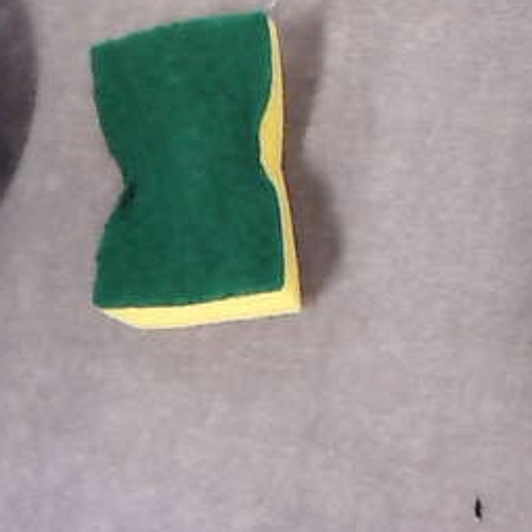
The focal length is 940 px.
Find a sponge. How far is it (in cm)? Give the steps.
Pixel: (200, 233)
Edge pixels: (175, 23), (199, 324)
Size in pixels = √((199 - 175)² + (324 - 23)²) = 302 px
Actual size ≈ 10.3 cm
Depth = focal length · actual size / size in pixels = 940 · 10.3 / 302 = 32.1 cm
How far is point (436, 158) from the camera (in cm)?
32.0
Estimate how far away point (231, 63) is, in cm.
31.7
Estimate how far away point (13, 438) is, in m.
0.343
